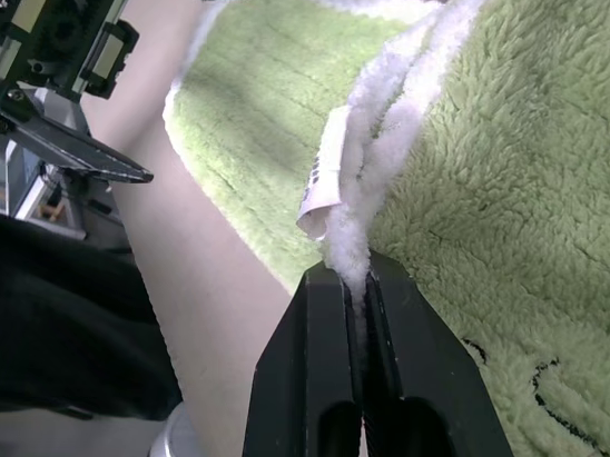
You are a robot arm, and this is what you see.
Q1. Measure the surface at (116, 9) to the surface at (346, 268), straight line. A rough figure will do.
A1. 7 inches

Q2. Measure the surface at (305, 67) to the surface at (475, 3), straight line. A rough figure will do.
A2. 4 inches

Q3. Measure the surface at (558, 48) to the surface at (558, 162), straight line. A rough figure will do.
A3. 1 inch

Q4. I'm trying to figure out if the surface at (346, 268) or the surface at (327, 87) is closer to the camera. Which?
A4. The surface at (346, 268)

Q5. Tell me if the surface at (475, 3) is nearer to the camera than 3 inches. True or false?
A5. False

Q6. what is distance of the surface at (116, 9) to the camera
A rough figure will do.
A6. 7 inches

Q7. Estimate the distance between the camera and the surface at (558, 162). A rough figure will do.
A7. 4 inches

